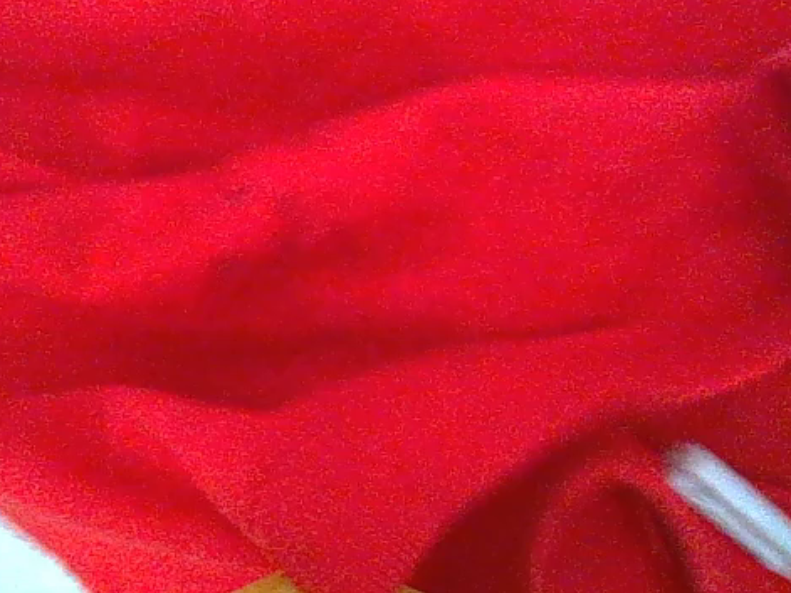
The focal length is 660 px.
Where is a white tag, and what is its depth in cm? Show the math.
Location: (748, 511)
Endpoints: (728, 537), (763, 494)
Size in pixels = sqrt((763 - 728)^2 + (537 - 494)^2) = 55 px
Physical size ≈ 1.3 cm
Distance from the camera = focal length * physical size / size in pixels = 660 * 1.3 / 55 = 15.6 cm
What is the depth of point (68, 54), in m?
0.171
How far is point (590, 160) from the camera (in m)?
0.147
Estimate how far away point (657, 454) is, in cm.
15.4
